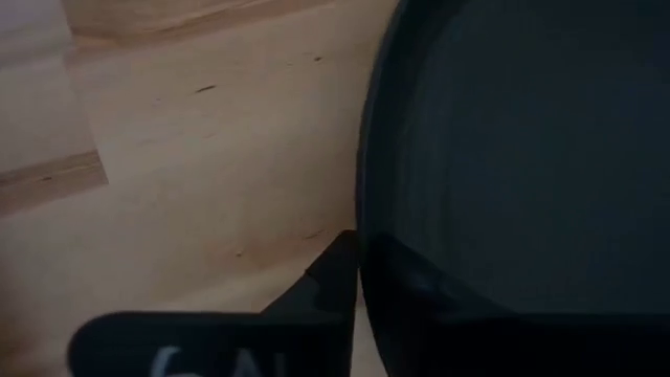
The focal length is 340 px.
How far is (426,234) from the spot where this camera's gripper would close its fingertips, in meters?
0.022

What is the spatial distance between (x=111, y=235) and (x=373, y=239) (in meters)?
0.093

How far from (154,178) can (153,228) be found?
0.71 inches

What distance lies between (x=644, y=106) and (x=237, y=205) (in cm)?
16.2

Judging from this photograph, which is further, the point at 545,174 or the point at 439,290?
the point at 545,174

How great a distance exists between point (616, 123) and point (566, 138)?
2.3 cm

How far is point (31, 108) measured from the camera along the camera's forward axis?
11.4cm

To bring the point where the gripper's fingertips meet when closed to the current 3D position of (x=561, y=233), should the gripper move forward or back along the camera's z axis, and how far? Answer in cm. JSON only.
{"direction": "forward", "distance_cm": 2.0}

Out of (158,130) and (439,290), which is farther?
(158,130)

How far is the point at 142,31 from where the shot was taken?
0.386 ft

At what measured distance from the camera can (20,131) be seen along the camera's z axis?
0.114m

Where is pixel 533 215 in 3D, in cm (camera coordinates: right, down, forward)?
(7.3, 0.9, 12.6)

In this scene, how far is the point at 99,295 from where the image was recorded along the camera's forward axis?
0.120 meters

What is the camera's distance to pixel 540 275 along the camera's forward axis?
12.9 cm

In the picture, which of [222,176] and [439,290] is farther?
[222,176]

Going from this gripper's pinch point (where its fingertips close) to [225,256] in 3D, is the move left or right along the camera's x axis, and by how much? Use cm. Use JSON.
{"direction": "left", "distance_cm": 5.1}

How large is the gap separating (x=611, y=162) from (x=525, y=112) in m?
0.044

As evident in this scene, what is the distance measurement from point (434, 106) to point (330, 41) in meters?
0.046

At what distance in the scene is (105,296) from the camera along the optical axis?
120 millimetres

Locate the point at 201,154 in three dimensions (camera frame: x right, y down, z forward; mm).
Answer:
(-49, -13, 122)

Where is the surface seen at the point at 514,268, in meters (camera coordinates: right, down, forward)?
(0.066, 0.029, 0.126)

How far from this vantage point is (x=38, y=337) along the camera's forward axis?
11.7 centimetres

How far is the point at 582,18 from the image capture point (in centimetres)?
12.3

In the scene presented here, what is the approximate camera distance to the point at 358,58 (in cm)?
12.7

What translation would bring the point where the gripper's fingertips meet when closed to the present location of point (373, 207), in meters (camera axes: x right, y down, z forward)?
(0.002, -0.014, 0.002)
